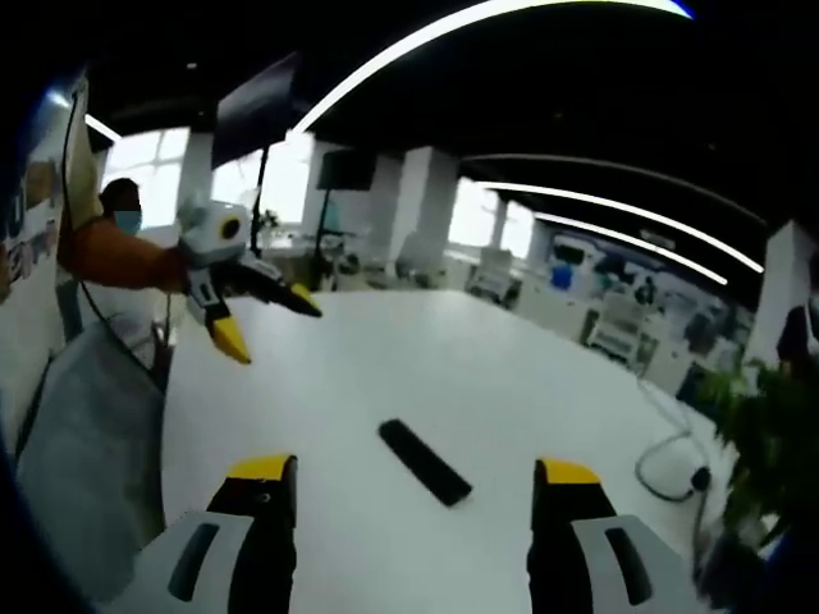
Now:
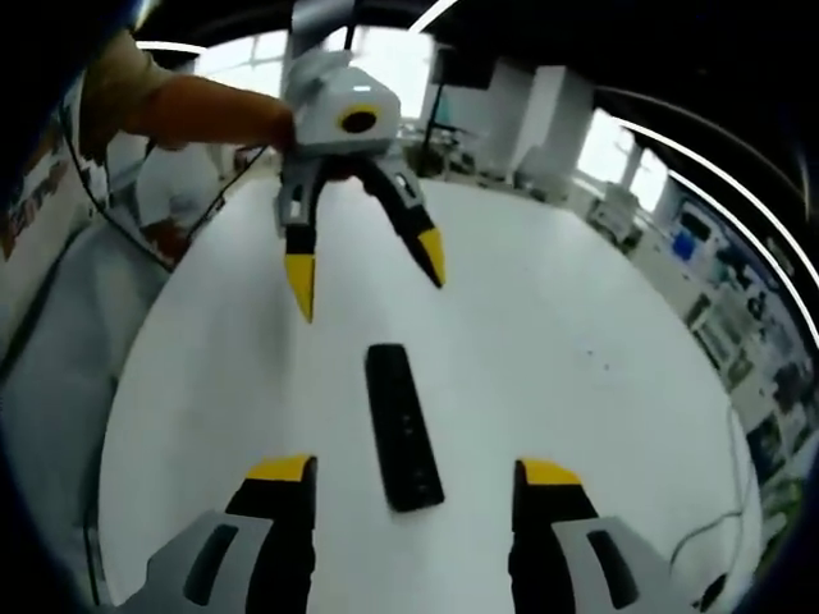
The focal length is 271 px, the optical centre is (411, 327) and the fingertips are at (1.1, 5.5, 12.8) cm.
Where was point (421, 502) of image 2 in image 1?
[459, 492]
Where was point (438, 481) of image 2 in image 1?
[461, 478]
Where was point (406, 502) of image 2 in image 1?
[451, 496]
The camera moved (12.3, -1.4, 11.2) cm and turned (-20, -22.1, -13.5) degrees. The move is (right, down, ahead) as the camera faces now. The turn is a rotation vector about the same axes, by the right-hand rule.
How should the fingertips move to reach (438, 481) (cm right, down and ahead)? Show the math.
Same point in image 1: (461, 478)
Lens distortion: large, but it mostly cancels out here
Corrected for the turn = (461, 478) rotated by (20, 22.1, 13.5) degrees = (540, 401)
Disparity in x = 540 − 438 = 102 px
Pixels from centre = 540 − 411 = 129 px
Depth = (focal length × move right − pixels from centre × move ahead) ÷ disparity = (271 × 12.3 − 129 × 11.2) ÷ 102 = (3333.3 − 1444.8) ÷ 102 = 1888.5 ÷ 102 = 18.5 cm
Right of the camera ≈ 2.1 cm
Down from the camera ≈ 11.9 cm
From the fingertips = (right, down, depth) − fingertips = (2.1, 11.9, 18.5) − (1.1, 5.5, 12.8) = (1.0, 6.4, 5.7) cm
Between the fingers? no
